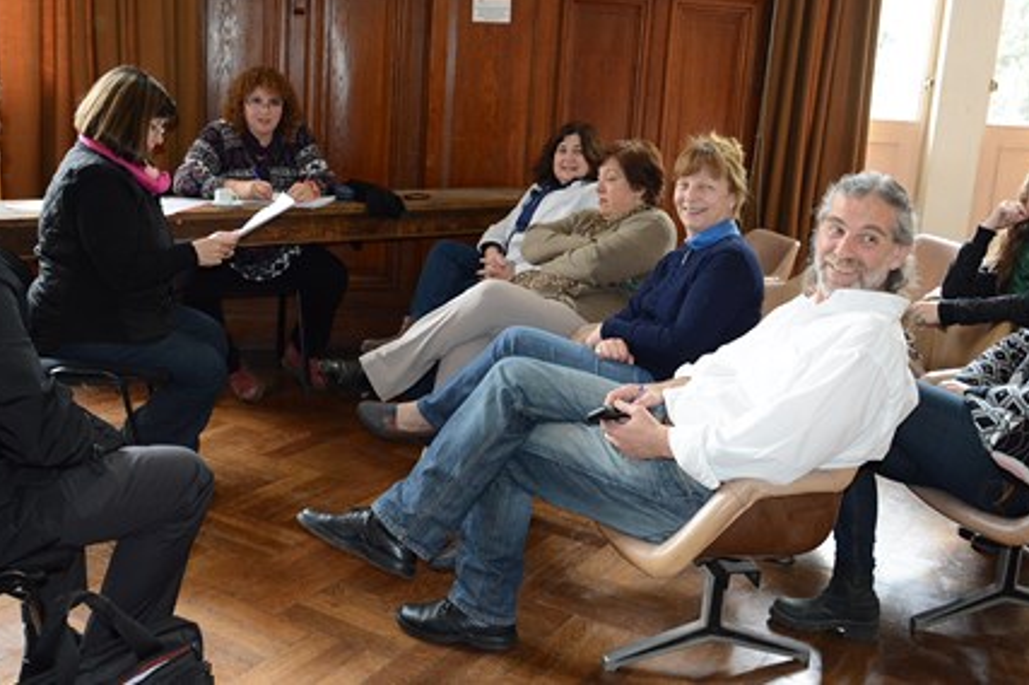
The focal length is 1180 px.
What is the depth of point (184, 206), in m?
3.877
